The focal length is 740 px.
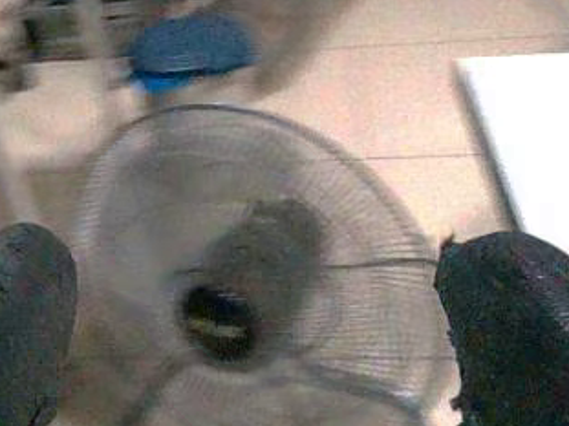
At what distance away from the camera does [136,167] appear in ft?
2.463

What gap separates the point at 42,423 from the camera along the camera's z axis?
3.16 inches

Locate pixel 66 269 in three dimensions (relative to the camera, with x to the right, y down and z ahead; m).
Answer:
(-0.029, 0.008, 0.096)

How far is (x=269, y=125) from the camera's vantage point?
0.702m

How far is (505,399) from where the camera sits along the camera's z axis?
8.4 cm

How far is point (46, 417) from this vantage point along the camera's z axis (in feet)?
0.271

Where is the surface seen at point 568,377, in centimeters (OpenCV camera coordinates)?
(2.6, 1.5, 7.2)

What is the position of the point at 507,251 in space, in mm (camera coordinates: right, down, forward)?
(26, 4, 90)

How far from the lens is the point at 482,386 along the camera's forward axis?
0.296 feet

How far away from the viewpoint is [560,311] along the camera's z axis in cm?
7.7

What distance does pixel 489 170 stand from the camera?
14.40 inches

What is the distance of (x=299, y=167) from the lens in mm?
724
